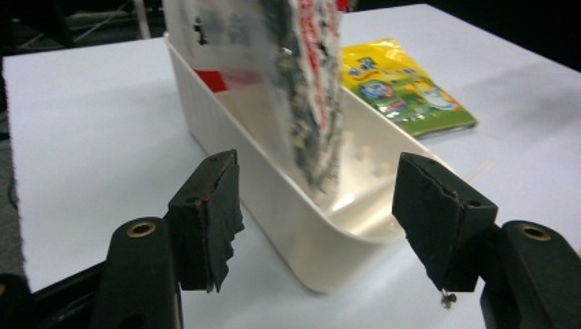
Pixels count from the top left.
* **the point at (124,55) distance from viewpoint:** 37.9 cm.
* **pixel of the bag:** (302,82)
* **further back: the tray at (274,206) or the point at (206,48):** The point at (206,48).
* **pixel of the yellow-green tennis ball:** Not visible.
